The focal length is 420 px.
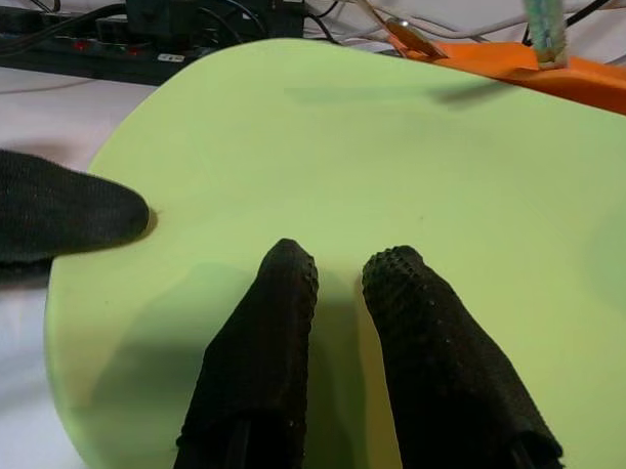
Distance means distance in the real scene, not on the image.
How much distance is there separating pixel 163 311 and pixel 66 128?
22.9 centimetres

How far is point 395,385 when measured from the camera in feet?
0.250

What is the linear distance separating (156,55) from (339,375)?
38.4 centimetres

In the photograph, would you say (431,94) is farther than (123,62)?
No

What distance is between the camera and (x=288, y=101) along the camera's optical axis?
191mm

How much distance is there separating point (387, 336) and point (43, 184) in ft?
0.316

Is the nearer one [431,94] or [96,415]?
[96,415]

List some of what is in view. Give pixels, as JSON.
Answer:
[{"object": "plate", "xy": [399, 154]}]

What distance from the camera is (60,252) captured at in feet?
0.388

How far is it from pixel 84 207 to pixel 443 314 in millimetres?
101

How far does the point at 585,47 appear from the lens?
1.396ft

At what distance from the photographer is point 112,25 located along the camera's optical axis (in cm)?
39.9

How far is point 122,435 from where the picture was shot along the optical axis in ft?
0.280

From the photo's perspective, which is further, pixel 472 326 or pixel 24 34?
pixel 24 34

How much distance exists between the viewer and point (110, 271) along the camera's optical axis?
12.1cm

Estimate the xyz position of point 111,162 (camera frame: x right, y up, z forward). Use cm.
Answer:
(-7.4, 2.6, 15.0)

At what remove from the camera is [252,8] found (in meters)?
0.519

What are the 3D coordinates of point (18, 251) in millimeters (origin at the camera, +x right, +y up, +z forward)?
(-78, -4, 108)
